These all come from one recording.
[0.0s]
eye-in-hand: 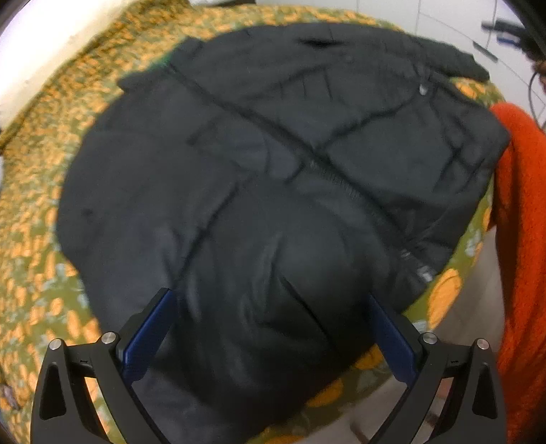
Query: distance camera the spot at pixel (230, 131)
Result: Estimated at 7.5 inches.
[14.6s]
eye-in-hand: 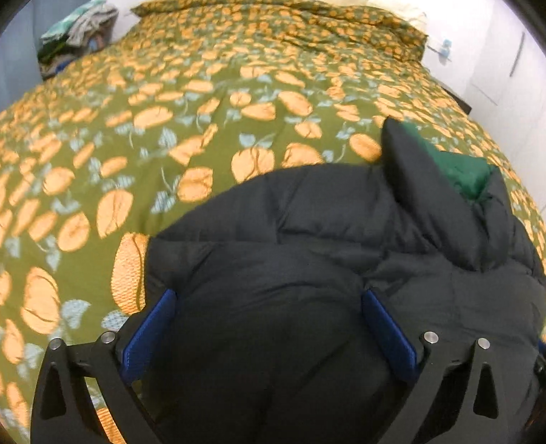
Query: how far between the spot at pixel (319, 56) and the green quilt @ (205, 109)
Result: Somewhere around 19.6 inches.
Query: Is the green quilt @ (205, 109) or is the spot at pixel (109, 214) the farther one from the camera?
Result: Probably the green quilt @ (205, 109).
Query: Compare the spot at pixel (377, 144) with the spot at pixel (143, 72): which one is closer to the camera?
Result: Closer: the spot at pixel (377, 144)
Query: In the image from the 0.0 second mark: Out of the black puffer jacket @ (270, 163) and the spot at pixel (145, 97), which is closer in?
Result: The black puffer jacket @ (270, 163) is closest.
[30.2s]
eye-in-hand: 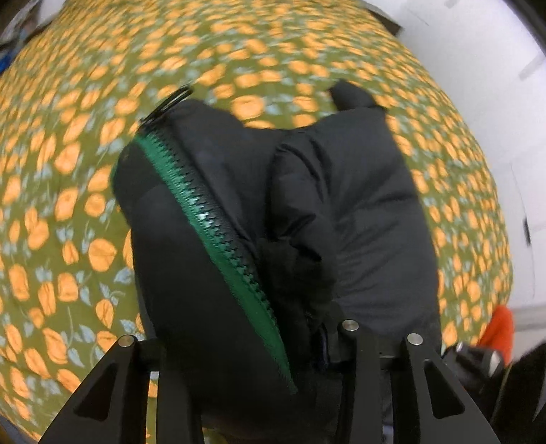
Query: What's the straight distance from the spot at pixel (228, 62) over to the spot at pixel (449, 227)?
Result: ~19.6 inches
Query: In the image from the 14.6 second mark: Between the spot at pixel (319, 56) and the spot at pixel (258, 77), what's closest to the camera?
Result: The spot at pixel (258, 77), by the look of it.
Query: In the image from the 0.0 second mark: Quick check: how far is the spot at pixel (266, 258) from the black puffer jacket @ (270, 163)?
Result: It comes to 2.8 inches.
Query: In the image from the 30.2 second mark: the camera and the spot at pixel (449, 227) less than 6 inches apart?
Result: nope
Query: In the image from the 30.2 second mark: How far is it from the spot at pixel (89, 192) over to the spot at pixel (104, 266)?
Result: About 3.5 inches apart.
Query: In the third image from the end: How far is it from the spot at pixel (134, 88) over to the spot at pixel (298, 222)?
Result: Approximately 15.3 inches.
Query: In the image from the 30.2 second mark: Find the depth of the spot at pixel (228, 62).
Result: It's about 11.4 inches away.
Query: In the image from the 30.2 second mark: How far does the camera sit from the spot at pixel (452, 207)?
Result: It's 13.8 inches away.
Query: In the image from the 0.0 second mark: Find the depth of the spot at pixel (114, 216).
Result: Its depth is about 7.3 inches.
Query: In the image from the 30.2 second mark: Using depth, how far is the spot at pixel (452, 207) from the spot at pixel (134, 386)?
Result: The distance is about 21.0 inches.
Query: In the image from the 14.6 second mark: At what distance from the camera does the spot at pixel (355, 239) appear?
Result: It's roughly 4.5 inches from the lens.
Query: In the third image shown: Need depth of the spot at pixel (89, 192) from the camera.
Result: About 7.2 inches from the camera.
